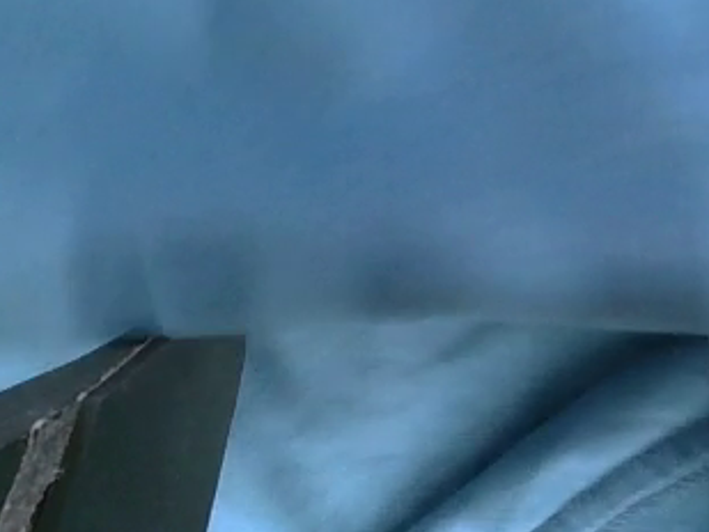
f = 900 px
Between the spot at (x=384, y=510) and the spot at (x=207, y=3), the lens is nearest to the spot at (x=207, y=3).
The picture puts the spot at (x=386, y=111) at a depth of 15.1 centimetres.
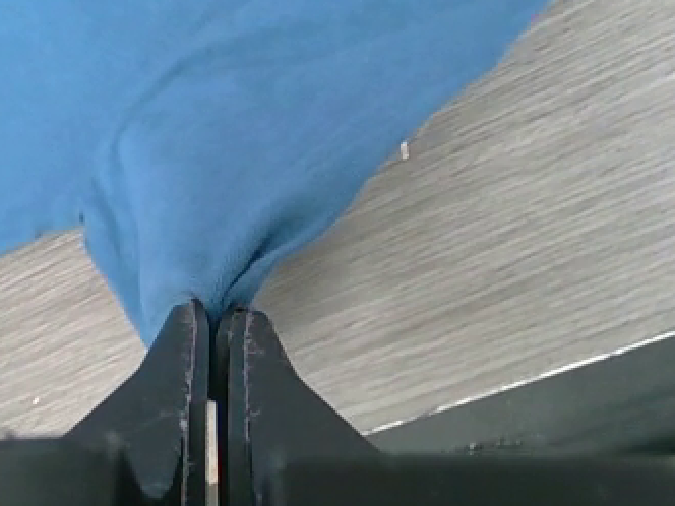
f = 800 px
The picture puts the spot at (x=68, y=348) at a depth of 33.5 centimetres.
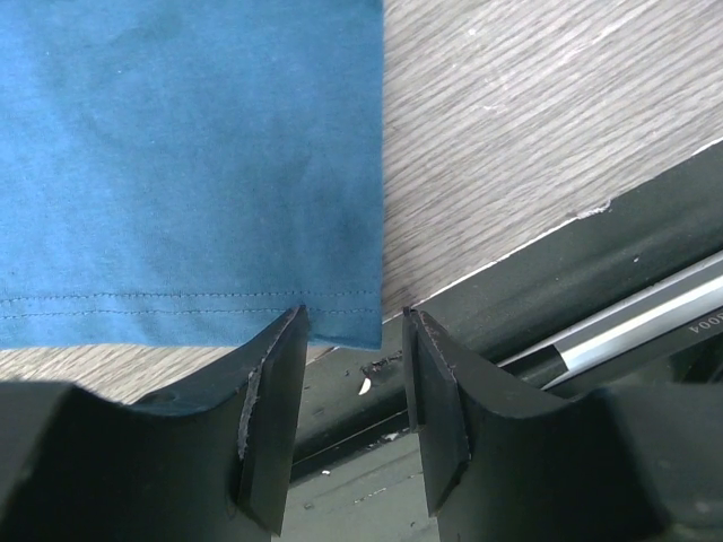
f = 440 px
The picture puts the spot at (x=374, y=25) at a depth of 12.4 centimetres.
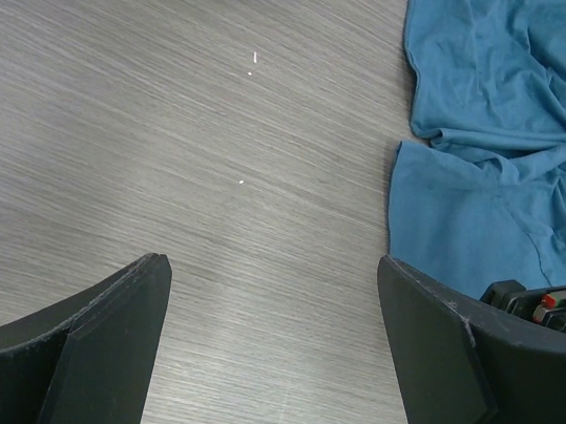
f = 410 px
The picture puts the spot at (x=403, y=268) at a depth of 12.5 centimetres.
